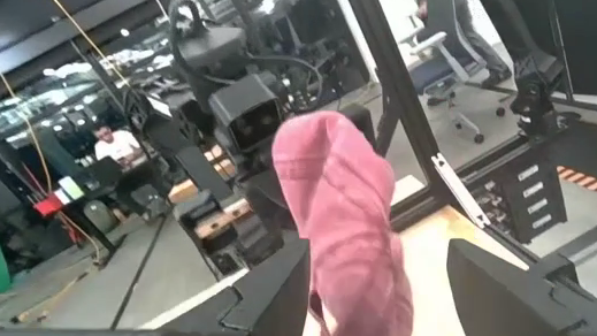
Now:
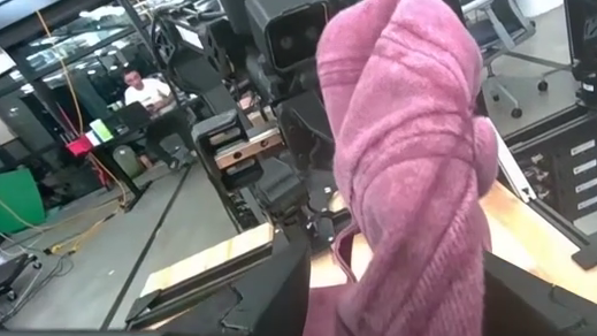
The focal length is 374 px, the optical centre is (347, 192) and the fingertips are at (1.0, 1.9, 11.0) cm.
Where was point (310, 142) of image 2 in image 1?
[273, 207]
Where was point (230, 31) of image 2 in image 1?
[199, 110]
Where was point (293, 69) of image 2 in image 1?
[255, 149]
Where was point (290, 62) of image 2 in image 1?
[251, 143]
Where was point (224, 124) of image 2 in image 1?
[202, 203]
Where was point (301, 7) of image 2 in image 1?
[256, 106]
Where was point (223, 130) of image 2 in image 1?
[201, 207]
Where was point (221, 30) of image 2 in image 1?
[190, 109]
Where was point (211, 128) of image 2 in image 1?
[190, 208]
